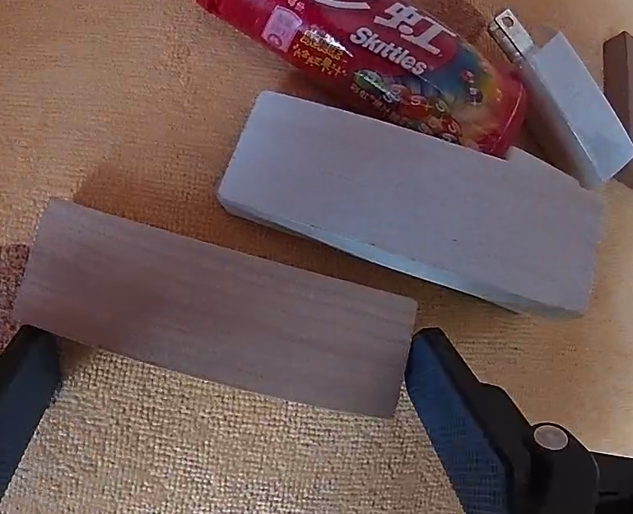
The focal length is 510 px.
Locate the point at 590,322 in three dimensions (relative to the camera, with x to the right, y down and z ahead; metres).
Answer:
(0.092, 0.024, 0.151)

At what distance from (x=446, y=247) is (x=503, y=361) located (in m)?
0.05

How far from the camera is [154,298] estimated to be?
10.2 cm

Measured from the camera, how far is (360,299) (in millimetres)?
112

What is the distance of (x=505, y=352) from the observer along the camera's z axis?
0.14 meters

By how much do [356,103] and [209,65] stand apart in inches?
1.65

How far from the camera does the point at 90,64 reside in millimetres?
121

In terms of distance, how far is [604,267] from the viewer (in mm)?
155

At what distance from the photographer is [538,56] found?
4.93 inches

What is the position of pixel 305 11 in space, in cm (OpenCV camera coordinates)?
(-0.1, -5.9, 11.2)

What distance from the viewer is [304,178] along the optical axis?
0.11 meters

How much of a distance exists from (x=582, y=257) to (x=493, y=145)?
0.04 meters

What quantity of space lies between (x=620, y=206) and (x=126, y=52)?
172mm

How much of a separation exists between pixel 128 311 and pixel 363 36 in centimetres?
8.3

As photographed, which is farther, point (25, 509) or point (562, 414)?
point (562, 414)

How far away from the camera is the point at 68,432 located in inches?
4.29

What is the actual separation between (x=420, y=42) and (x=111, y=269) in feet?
0.29

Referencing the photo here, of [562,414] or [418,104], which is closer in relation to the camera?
[418,104]

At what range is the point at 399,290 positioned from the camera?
0.13m

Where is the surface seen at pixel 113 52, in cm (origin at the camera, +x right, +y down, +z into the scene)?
(-5.5, -5.6, 12.3)
